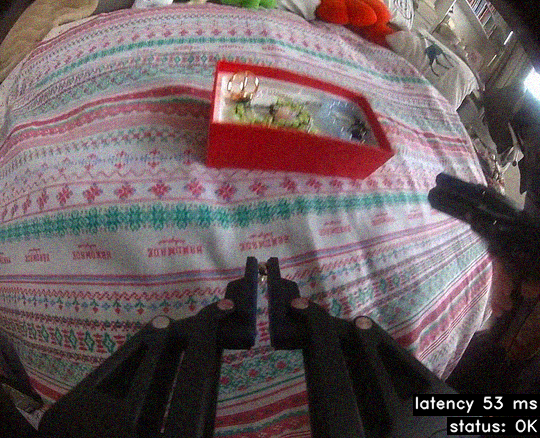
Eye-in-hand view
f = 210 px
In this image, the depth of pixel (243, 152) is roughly 16.0 centimetres.
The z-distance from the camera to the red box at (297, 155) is 17.1 centimetres.
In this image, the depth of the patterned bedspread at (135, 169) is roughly 14.3 centimetres.
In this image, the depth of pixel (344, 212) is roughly 19.4 centimetres.
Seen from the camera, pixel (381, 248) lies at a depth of 19.0 centimetres.
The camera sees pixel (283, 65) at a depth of 26.3 centimetres.
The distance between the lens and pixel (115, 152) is 14.1 centimetres.
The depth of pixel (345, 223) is 19.0 centimetres.
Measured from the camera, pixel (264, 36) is 26.7 centimetres away.
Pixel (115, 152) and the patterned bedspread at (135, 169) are 2.8 centimetres apart.
